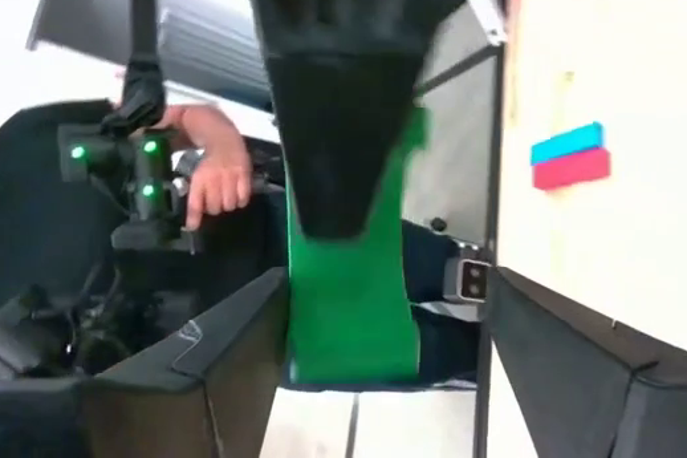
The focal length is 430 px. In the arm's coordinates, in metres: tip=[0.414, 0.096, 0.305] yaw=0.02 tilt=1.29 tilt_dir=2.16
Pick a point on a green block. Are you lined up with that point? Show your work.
Green block: at (352, 325)
Going straight down, the gripper lands at: (399, 288)
Error right in the image ≈ -0.001 m
Error up in the image ≈ -0.011 m
Image right, in the arm's axes = (cos(yaw), sin(yaw)) = (cos(0.02), sin(0.02)) = (1.000, 0.020)
Image up, in the arm's axes = (-sin(yaw), cos(yaw)) = (-0.020, 1.000)
Move = error right × image right + error up × image up = -0.001 × (1.000, 0.020) + (-0.011) × (-0.020, 1.000) = (-0.001, -0.011) m
Goal = tip + move = (0.414, 0.096) + (-0.001, -0.011) = (0.413, 0.085) m
Length of the move = √((-0.001)² + (-0.011)²) = 0.011 m
Lined up (within 0.02 m)? 0.011 < 0.02, so yes
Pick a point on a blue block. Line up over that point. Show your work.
Blue block: at (578, 140)
Going straight down, the gripper lands at: (399, 288)
Error right in the image ≈ -0.082 m, after correcting for the viewing angle (in raw pixels, the point is right of the landing spot)
Error up in the image ≈ 0.244 m
Image right, in the arm's axes = (cos(yaw), sin(yaw)) = (cos(0.02), sin(0.02)) = (1.000, 0.020)
Image up, in the arm's axes = (-sin(yaw), cos(yaw)) = (-0.020, 1.000)
Move = error right × image right + error up × image up = -0.082 × (1.000, 0.020) + 0.244 × (-0.020, 1.000) = (-0.087, 0.242) m
Goal = tip + move = (0.414, 0.096) + (-0.087, 0.242) = (0.327, 0.338) m
Length of the move = √((-0.087)² + 0.242²) = 0.257 m
Already lined up (within 0.02 m)? 0.257 ≥ 0.02, so no
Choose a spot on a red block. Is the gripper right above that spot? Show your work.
Red block: at (581, 166)
Going straight down, the gripper lands at: (399, 288)
Error right in the image ≈ -0.092 m, after correcting for the viewing angle (in raw pixels, the point is right of the landing spot)
Error up in the image ≈ 0.221 m
Image right, in the arm's axes = (cos(yaw), sin(yaw)) = (cos(0.02), sin(0.02)) = (1.000, 0.020)
Image up, in the arm's axes = (-sin(yaw), cos(yaw)) = (-0.020, 1.000)
Move = error right × image right + error up × image up = -0.092 × (1.000, 0.020) + 0.221 × (-0.020, 1.000) = (-0.096, 0.219) m
Goal = tip + move = (0.414, 0.096) + (-0.096, 0.219) = (0.318, 0.315) m
Length of the move = √((-0.096)² + 0.219²) = 0.239 m
Lined up (within 0.02 m)? 0.239 ≥ 0.02, so no
